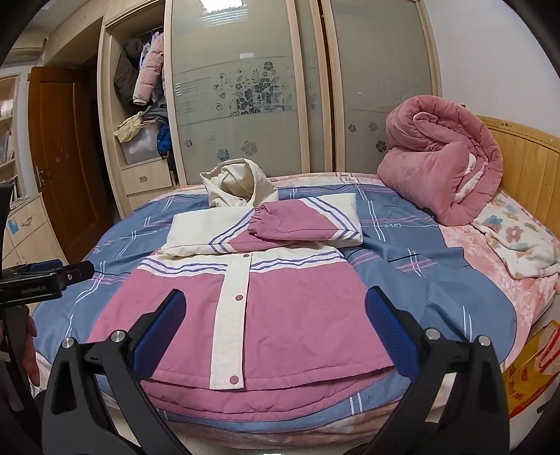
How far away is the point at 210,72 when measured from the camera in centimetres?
98.7

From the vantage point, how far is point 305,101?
1.10 m

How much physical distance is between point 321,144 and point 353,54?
658mm

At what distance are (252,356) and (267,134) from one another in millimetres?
1172

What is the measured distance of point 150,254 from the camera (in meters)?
0.56

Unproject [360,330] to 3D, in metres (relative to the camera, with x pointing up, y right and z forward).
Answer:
(-0.166, 0.136, 0.304)

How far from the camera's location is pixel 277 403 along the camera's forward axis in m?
0.24

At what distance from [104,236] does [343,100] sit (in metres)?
1.48

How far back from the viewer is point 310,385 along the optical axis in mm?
253

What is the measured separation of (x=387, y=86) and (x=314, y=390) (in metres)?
1.54

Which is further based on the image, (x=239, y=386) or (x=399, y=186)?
(x=399, y=186)

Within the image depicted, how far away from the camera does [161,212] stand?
0.86 m

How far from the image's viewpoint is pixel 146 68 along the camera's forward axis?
0.93 metres

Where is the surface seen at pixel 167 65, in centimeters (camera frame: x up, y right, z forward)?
(100.9, -68.3, 92.2)

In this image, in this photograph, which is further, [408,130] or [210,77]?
[210,77]

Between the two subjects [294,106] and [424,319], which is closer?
[424,319]

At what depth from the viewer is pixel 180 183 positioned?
1290mm

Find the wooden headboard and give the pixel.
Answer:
(525, 158)
